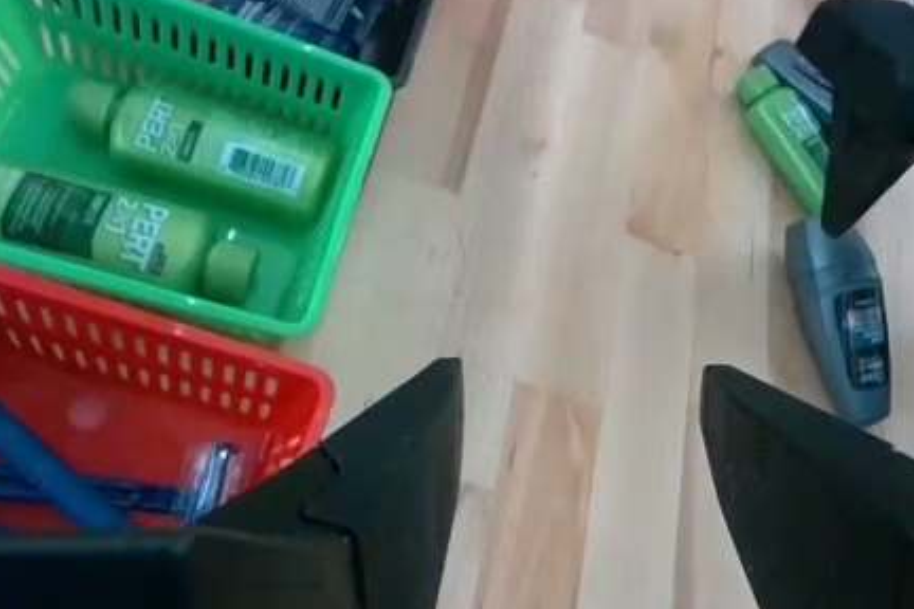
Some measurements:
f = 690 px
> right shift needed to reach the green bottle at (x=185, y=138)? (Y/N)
N
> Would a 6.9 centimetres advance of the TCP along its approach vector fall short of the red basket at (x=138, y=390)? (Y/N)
Y
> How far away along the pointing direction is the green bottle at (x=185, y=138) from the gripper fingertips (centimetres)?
about 17.1 centimetres
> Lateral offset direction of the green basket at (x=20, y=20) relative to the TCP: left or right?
left
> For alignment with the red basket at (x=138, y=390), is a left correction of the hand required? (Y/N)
Y
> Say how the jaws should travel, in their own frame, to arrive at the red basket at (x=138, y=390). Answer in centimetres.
left 14.9 centimetres, down 6.9 centimetres, forward 12.0 centimetres
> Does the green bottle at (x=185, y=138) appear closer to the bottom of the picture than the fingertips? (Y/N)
N
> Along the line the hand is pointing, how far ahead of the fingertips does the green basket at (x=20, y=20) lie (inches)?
about 7.1 inches
